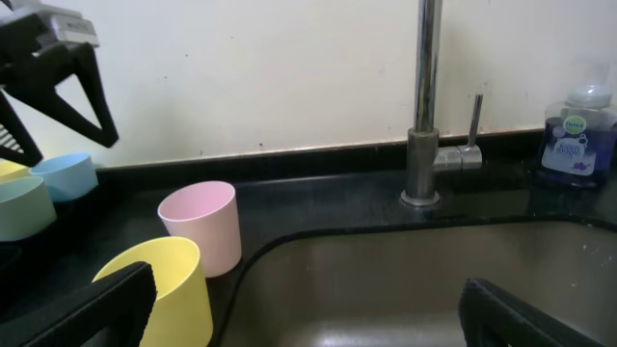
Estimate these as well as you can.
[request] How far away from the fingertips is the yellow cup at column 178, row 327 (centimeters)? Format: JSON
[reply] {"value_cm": 16.6}
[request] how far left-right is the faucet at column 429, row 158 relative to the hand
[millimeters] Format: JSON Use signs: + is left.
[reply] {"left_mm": -142}
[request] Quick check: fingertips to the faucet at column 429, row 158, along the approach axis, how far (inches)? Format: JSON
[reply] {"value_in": 11.0}
